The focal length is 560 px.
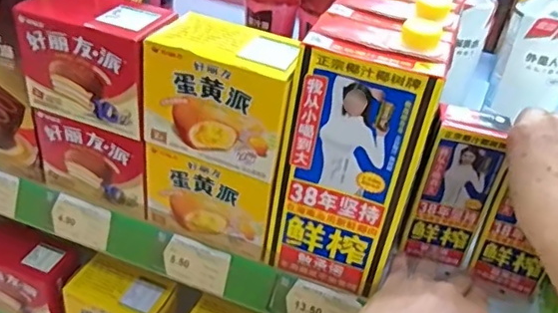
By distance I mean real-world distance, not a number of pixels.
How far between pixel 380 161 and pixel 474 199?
0.113 metres

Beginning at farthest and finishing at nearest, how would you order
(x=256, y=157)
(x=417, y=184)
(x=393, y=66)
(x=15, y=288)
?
(x=15, y=288) → (x=417, y=184) → (x=256, y=157) → (x=393, y=66)

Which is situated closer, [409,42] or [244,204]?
[409,42]

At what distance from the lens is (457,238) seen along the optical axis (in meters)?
0.467

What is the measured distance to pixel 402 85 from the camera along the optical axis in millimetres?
342

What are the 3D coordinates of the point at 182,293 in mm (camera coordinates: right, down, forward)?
(-109, 155, 629)

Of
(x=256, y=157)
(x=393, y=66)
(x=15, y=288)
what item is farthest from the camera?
(x=15, y=288)

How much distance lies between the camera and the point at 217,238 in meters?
0.464

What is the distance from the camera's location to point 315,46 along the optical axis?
34.8 centimetres

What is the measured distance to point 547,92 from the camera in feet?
1.752

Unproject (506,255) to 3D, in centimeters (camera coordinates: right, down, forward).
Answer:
(18.5, 8.1, 45.6)

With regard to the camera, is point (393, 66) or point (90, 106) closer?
point (393, 66)

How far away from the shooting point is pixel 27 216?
20.53 inches

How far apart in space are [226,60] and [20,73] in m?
0.185

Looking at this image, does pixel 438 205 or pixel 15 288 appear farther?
pixel 15 288

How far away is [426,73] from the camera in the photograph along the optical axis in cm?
33.5

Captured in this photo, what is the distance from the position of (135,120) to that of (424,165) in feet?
0.745

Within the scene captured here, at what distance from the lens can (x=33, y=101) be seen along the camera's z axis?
45.5 cm

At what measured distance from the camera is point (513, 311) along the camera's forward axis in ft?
1.461

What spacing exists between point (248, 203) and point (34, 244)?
13.86 inches

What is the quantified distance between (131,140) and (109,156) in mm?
35

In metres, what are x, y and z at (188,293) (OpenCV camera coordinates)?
(-0.103, 0.156, 0.633)

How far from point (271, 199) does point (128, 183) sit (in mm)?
130
